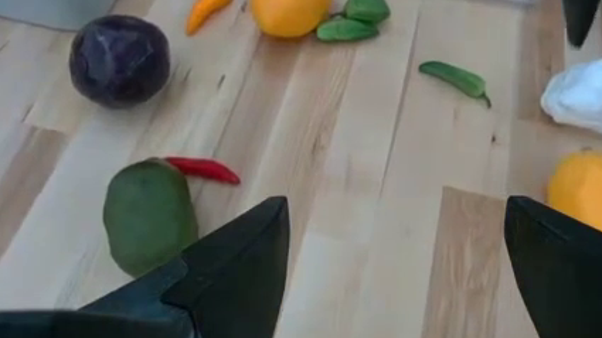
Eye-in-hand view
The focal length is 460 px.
Query: In image terms, which way, left or right, should the gripper shift to go from the small green chilli @ 456,77 over to the red chili @ 204,169?
A: right B: left
Result: B: left
Query: Cutting a strip off one side of this photo to lose the small green chilli @ 456,77 but keep the red chili @ 204,169, which side should I cut, right or left?
A: right B: left
Result: A: right
